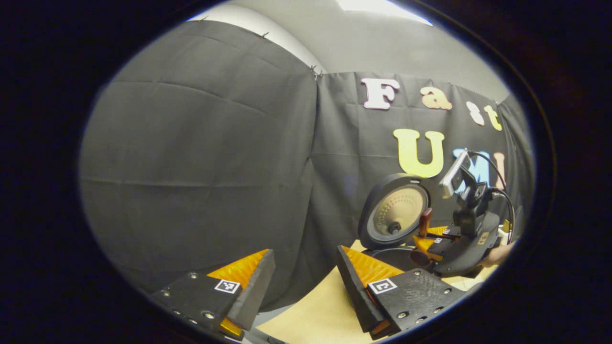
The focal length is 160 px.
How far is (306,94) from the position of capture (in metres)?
0.973

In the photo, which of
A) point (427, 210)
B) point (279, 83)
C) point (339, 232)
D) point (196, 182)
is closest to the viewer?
point (427, 210)

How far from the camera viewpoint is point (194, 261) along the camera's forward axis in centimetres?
38.2

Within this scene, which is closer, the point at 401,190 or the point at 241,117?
the point at 401,190

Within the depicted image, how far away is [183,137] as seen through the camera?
1.311 ft

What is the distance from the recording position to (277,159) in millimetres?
769

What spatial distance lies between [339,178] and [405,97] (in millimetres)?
860

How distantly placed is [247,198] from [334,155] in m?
0.588

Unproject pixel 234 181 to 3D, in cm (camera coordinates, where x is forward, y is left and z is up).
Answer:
(57.5, 29.5, -3.3)

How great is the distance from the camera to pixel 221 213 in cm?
52.0

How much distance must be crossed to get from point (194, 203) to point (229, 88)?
56.8 cm

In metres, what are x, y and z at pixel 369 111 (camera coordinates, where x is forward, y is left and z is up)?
(0.902, -0.433, 0.488)

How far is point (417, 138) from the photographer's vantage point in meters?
0.748

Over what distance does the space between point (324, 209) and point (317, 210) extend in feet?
0.144

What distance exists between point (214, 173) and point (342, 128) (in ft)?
2.650

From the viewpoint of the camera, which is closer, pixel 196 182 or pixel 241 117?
pixel 196 182

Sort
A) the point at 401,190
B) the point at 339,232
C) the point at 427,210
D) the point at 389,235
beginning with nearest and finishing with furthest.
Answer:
the point at 427,210 → the point at 401,190 → the point at 389,235 → the point at 339,232

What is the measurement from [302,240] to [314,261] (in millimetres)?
224

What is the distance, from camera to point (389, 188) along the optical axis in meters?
0.344

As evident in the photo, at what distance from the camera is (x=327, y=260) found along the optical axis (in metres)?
0.911

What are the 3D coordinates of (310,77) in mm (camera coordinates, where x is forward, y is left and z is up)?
(1022, -33, 903)

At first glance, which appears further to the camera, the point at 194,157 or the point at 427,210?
the point at 194,157

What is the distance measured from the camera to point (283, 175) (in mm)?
800
